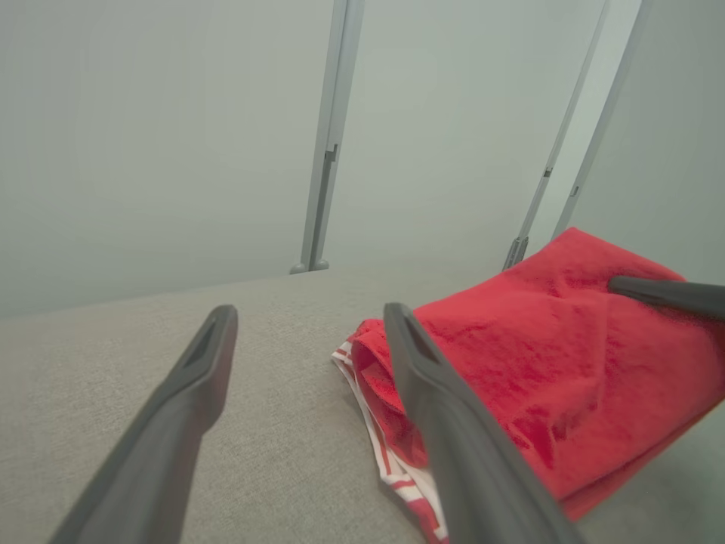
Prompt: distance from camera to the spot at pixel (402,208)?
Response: 0.973 m.

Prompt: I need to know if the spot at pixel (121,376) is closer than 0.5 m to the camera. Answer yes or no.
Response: Yes.

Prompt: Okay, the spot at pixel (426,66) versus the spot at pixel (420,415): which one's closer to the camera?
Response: The spot at pixel (420,415).

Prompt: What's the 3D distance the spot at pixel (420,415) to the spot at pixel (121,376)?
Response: 0.232 m.

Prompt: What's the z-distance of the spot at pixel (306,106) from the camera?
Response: 0.697 m.

